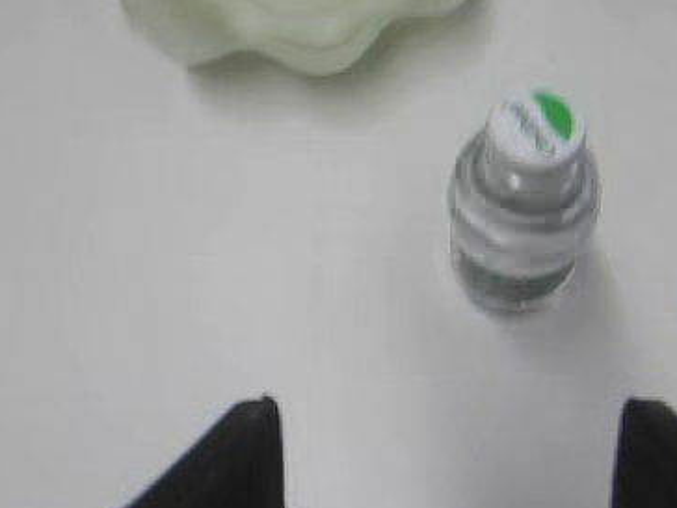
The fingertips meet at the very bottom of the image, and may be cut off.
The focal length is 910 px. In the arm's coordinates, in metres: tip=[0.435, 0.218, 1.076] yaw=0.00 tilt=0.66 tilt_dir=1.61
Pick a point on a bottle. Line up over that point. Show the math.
Bottle: at (523, 205)
Going straight down, the gripper lands at: (451, 493)
Error right in the picture ≈ 0.025 m
Error up in the picture ≈ 0.095 m
Picture right, in the arm's axes = (cos(yaw), sin(yaw)) = (cos(0.00), sin(0.00)) = (1.000, 0.000)
Picture up, in the arm's axes = (-sin(yaw), cos(yaw)) = (0.000, 1.000)
Move = error right * picture right + error up * picture up = 0.025 * (1.000, 0.000) + 0.095 * (0.000, 1.000) = (0.025, 0.095) m
Goal = tip + move = (0.435, 0.218) + (0.025, 0.095) = (0.460, 0.313) m
Distance to move = sqrt(0.025^2 + 0.095^2) = 0.098 m
Lined up before moving (within 0.02 m)? 0.098 >= 0.02, so no
